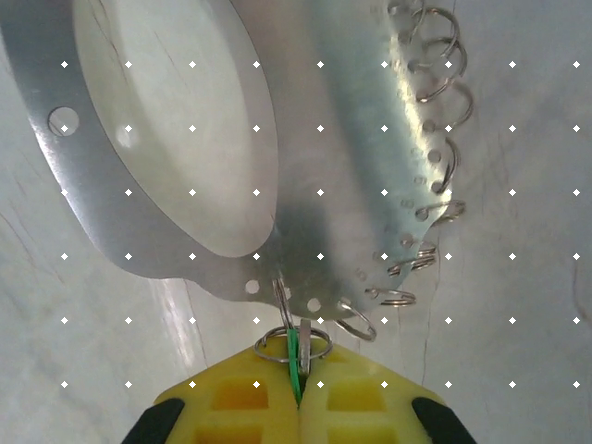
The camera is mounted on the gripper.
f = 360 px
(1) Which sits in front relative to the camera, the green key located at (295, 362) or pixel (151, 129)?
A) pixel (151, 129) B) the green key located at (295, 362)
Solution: B
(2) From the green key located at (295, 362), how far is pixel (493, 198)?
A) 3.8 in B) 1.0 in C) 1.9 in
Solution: A
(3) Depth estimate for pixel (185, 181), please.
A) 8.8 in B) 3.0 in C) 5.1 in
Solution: C
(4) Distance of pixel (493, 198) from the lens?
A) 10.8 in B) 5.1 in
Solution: B
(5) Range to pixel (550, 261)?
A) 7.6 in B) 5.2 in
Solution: B
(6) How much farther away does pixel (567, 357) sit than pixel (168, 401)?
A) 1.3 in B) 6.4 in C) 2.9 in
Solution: C
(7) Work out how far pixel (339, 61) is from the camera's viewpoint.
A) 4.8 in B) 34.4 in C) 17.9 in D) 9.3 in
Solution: A
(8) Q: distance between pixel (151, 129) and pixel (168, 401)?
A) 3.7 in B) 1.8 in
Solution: A
